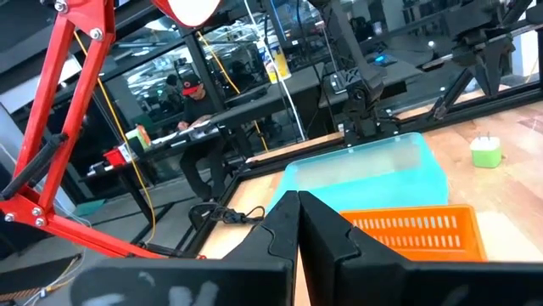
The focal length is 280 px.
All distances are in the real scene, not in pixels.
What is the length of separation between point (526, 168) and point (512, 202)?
89mm

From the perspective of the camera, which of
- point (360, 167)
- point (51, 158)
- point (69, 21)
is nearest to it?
point (69, 21)

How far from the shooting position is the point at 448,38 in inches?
17.07

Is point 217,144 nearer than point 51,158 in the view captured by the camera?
No

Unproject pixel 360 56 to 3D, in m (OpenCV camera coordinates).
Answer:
(0.190, -0.219, 0.602)

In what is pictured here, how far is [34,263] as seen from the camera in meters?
3.14

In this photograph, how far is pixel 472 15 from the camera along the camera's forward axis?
390 millimetres

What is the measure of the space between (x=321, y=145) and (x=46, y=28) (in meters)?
4.12

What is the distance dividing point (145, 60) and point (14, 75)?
1697mm

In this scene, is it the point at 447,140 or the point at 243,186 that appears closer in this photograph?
the point at 447,140

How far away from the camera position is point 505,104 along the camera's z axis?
57.9cm

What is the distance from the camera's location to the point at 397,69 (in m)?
1.01

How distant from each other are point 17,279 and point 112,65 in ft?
8.68

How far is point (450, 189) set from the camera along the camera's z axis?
0.41m

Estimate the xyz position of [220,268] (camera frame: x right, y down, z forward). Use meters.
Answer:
(-0.007, 0.015, 0.036)

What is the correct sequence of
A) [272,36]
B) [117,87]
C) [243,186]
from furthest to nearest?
[117,87] → [272,36] → [243,186]

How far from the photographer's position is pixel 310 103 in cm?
101.0

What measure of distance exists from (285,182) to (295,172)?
0.06m

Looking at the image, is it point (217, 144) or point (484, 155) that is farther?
point (217, 144)

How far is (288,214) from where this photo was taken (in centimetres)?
8.1

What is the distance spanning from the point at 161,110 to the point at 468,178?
143.31 inches

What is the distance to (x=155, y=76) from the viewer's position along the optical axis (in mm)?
3452

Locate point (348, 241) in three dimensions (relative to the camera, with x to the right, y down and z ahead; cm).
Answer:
(1.8, 2.0, 6.5)
